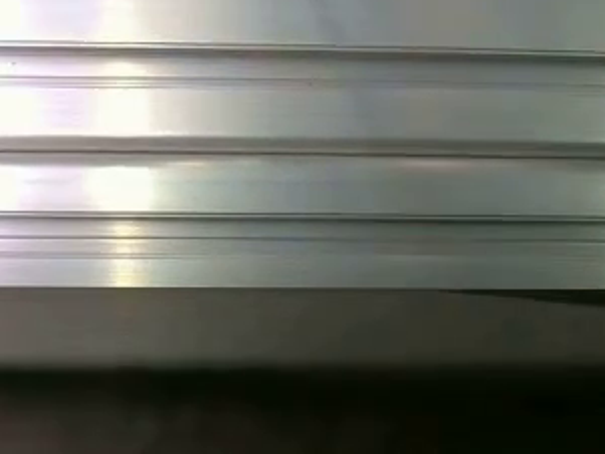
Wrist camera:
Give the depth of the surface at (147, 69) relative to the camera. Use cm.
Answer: Estimated at 20.5 cm.
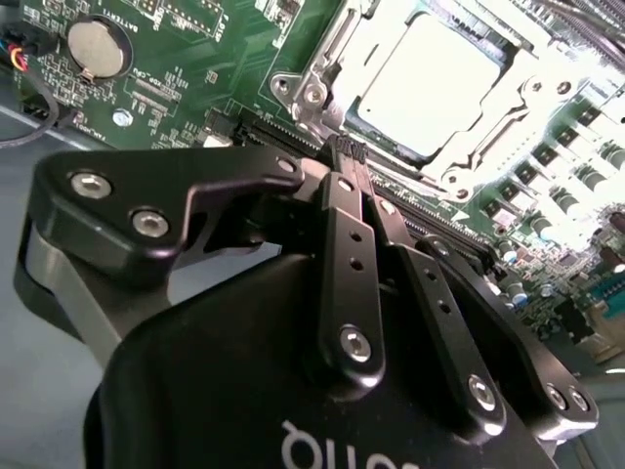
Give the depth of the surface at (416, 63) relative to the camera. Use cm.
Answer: Estimated at 13.9 cm.
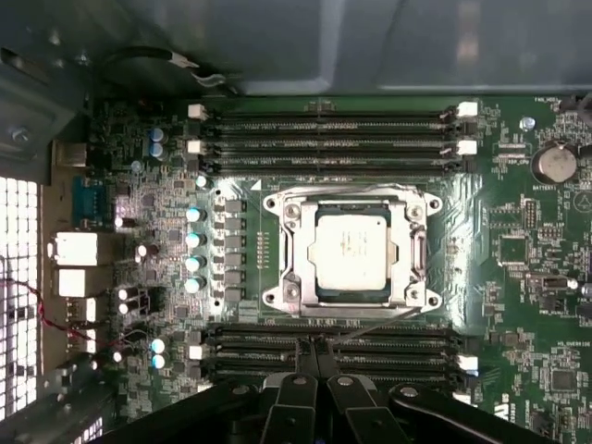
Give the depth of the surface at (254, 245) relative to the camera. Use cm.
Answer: Estimated at 21.7 cm.
